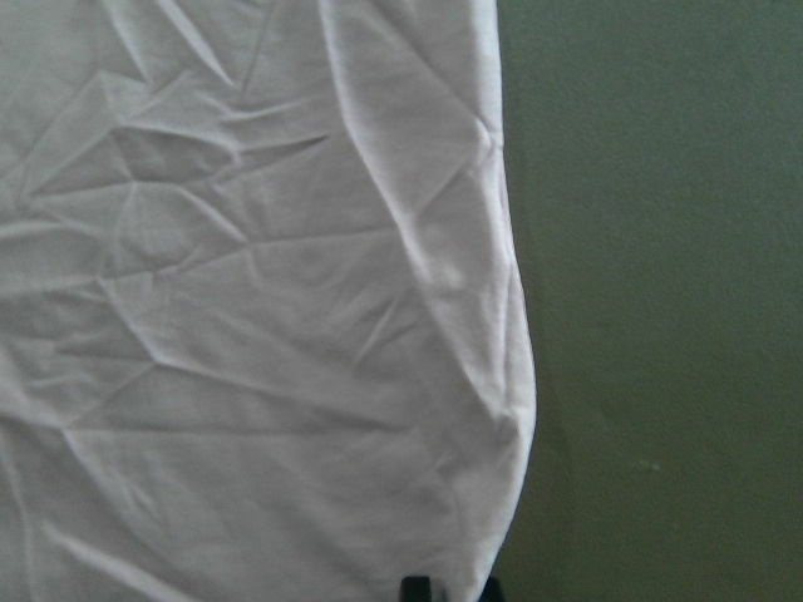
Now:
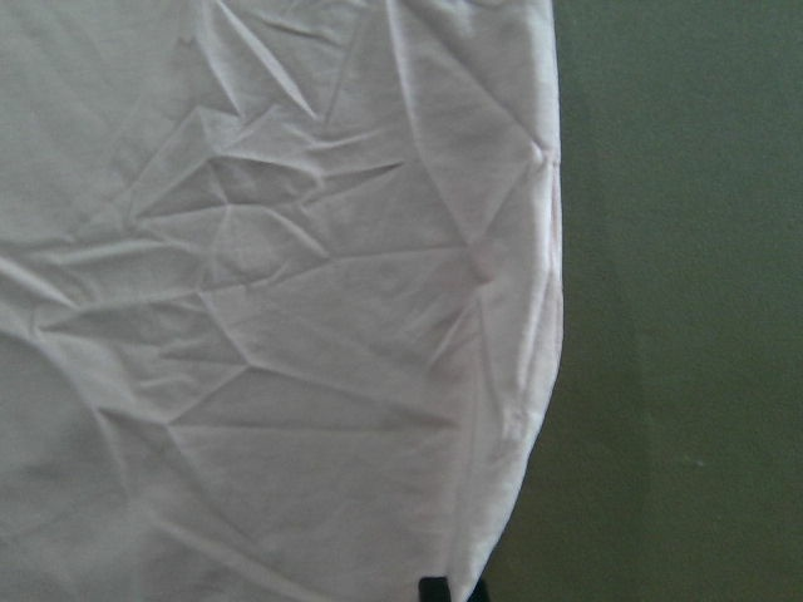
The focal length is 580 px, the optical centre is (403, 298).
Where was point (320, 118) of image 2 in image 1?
[237, 86]
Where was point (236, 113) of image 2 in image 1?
[143, 79]
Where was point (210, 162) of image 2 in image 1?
[112, 133]
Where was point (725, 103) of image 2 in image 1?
[680, 75]
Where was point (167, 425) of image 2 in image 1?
[64, 430]
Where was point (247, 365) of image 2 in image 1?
[154, 362]
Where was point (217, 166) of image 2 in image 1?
[121, 138]
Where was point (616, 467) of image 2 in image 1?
[559, 472]
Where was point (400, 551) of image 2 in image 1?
[324, 567]
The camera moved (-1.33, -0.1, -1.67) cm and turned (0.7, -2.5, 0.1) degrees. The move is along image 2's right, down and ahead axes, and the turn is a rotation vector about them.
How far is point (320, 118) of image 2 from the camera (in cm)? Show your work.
Same point in image 1: (237, 86)
Lens distortion: small
Corrected for the turn = (237, 86) rotated by (-0.7, 2.5, -0.1) degrees = (264, 97)
Disparity in x = 264 − 320 = -56 px
Pixels from centre = 264 − 403 = -139 px
Depth = (focal length × move right − pixels from centre × move ahead) / disparity = (580 × (-1.33) − (-139) × (-1.67)) / (-56) = (-771.4 − 232.13) / (-56) = -1003.53 / (-56) = 17.9 cm
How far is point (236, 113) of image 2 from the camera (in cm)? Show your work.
Same point in image 1: (143, 79)
Lens distortion: small
Corrected for the turn = (143, 79) rotated by (-0.7, 2.5, -0.1) degrees = (174, 91)
Disparity in x = 174 − 236 = -62 px
Pixels from centre = 174 − 403 = -229 px
Depth = (focal length × move right − pixels from centre × move ahead) / disparity = (580 × (-1.33) − (-229) × (-1.67)) / (-62) = (-771.4 − 382.43) / (-62) = -1153.83 / (-62) = 18.6 cm
